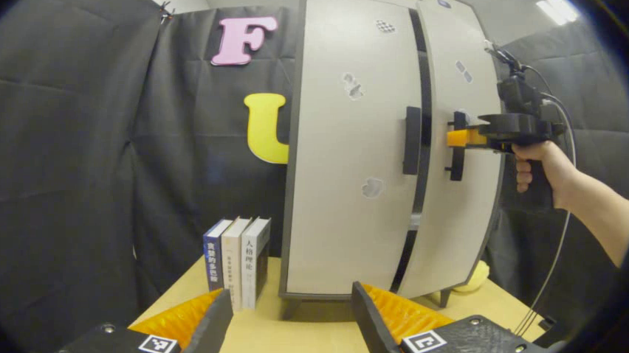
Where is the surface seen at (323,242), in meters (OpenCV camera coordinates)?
(0.022, 0.162, 0.497)

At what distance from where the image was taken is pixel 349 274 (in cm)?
51.7

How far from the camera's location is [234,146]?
3.107 ft

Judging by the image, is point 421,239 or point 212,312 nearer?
point 212,312

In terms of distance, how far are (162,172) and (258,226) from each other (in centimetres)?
58.3

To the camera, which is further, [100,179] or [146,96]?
[146,96]

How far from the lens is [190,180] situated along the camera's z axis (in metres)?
0.919

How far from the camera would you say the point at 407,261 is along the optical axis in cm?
52.1

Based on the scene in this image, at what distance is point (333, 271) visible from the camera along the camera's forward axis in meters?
0.513

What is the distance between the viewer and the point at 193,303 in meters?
0.110

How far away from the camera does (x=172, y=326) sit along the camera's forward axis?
8.1cm

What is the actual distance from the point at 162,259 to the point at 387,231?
1021 millimetres

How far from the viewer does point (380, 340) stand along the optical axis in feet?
0.267

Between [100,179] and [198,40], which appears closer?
[100,179]

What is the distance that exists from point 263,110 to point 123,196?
0.730 metres

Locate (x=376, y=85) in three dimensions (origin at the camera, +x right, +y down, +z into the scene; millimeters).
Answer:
(135, -216, 451)

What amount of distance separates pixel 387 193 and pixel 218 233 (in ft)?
1.369

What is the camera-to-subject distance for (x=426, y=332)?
2.97 inches

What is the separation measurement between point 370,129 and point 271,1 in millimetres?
1344

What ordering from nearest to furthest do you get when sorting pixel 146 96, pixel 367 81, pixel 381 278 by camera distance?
pixel 367 81
pixel 381 278
pixel 146 96

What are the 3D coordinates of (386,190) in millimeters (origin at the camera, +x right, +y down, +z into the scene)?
(153, 33, 483)

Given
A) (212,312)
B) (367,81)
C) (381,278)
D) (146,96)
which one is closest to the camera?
(212,312)

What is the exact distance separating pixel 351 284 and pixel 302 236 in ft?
0.644
